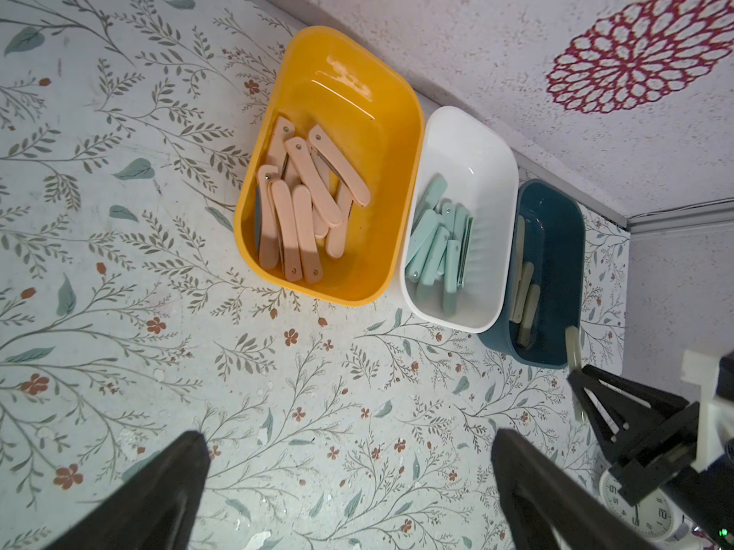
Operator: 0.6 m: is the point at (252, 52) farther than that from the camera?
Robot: no
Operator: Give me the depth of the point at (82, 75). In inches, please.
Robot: about 10.3 in
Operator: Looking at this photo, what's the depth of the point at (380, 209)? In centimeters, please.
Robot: about 37.5 cm
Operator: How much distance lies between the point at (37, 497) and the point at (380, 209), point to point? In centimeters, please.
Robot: about 39.3 cm
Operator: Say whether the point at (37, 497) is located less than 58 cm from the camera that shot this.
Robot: yes
